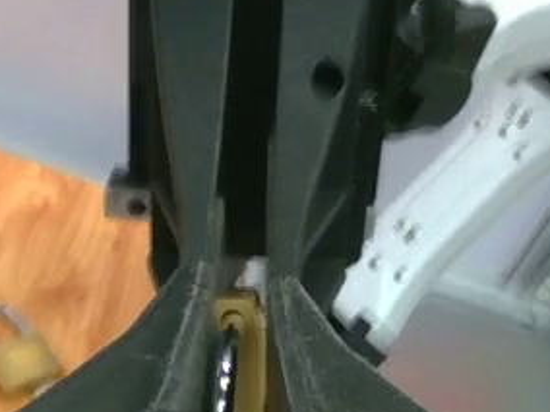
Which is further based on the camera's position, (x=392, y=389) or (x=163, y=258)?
(x=163, y=258)

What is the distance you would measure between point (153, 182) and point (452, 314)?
0.68 m

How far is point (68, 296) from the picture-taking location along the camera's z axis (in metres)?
0.69

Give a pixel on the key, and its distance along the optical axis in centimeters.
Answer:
(235, 380), 15.6 centimeters

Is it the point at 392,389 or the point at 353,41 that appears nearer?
the point at 392,389

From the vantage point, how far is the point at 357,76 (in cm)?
20.0

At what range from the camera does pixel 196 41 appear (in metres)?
0.19

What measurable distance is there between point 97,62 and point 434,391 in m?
0.45

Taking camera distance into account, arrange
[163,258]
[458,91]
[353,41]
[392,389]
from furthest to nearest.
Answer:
[458,91] → [163,258] → [353,41] → [392,389]

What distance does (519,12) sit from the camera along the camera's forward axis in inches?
15.91

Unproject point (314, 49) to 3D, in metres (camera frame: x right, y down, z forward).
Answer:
(0.009, -0.036, 0.194)

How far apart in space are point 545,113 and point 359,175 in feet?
1.13

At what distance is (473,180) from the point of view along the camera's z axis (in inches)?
21.34

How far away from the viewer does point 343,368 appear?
3.85 inches

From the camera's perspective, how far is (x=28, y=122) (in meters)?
0.87

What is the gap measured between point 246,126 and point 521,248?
2.438ft

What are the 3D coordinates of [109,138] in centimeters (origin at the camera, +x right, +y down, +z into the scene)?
(-17.5, -7.2, 87.4)

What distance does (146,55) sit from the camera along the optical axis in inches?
8.44
